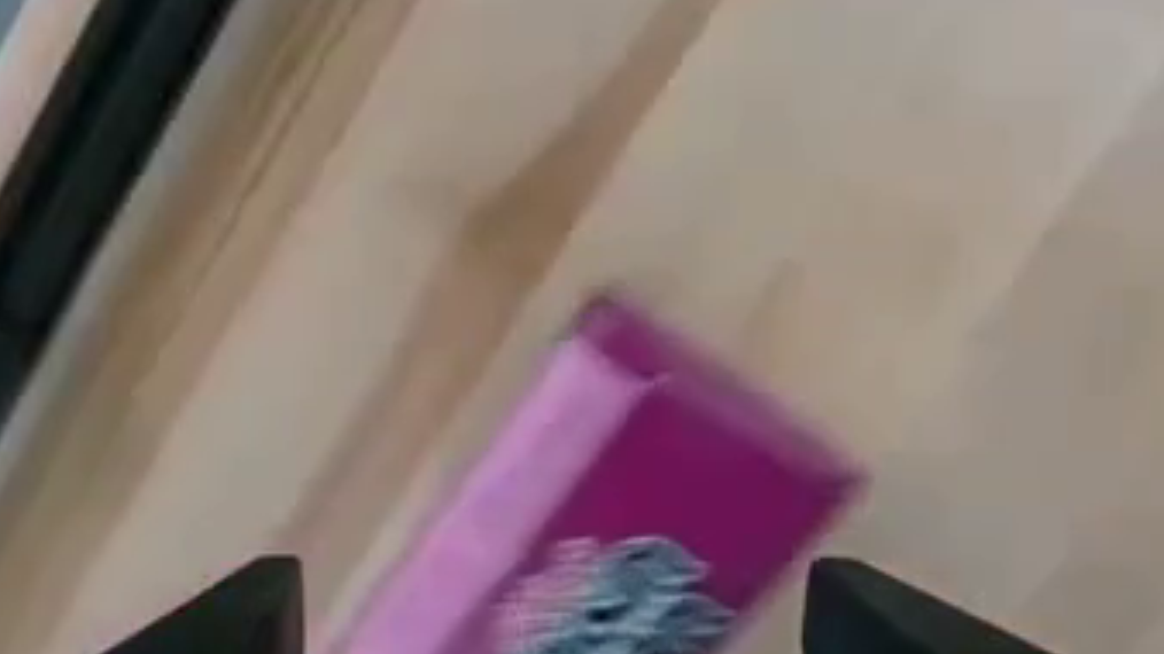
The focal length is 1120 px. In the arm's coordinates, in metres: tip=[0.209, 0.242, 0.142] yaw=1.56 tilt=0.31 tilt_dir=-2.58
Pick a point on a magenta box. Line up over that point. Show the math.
Magenta box: pixel (649, 493)
Spot straight below the gripper: (591, 553)
Gap right in the image ~ 0.007 m
Gap up in the image ~ 0.008 m
Image right, in the arm's axes = (cos(yaw), sin(yaw)) = (cos(1.56), sin(1.56)) = (0.011, 1.000)
Image up, in the arm's axes = (-sin(yaw), cos(yaw)) = (-1.000, 0.011)
Move = gap right * image right + gap up * image up = 0.007 * (0.011, 1.000) + 0.008 * (-1.000, 0.011) = (-0.008, 0.007) m
Goal = tip + move = (0.209, 0.242) + (-0.008, 0.007) = (0.201, 0.249) m
Length of the move = sqrt((-0.008)**2 + 0.007**2) = 0.011 m
Already lined up (within 0.02 m)? 0.011 < 0.02, so yes
